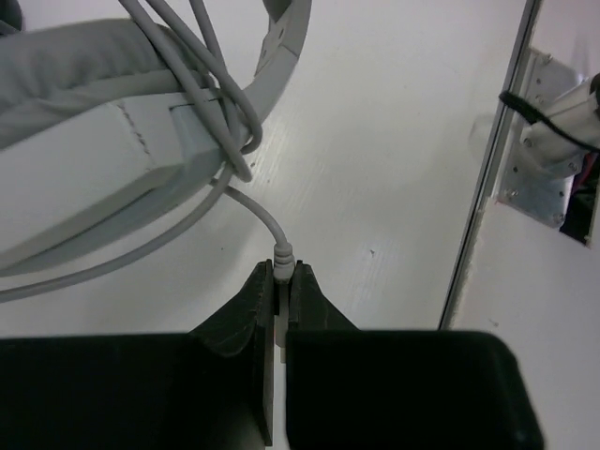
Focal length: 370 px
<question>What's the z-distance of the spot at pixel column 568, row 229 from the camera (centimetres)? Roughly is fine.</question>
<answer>The depth is 39 centimetres.</answer>
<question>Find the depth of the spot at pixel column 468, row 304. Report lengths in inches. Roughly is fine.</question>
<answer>It's 14 inches away.</answer>
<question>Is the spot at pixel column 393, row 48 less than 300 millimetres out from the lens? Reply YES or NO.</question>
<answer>NO.</answer>
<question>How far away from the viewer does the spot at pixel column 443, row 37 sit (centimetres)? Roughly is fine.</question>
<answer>About 41 centimetres.</answer>
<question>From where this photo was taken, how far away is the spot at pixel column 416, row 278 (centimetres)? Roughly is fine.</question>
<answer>Somewhere near 35 centimetres.</answer>
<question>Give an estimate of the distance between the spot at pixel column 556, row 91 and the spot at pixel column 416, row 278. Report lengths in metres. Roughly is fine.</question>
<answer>Straight line: 0.28 metres.</answer>
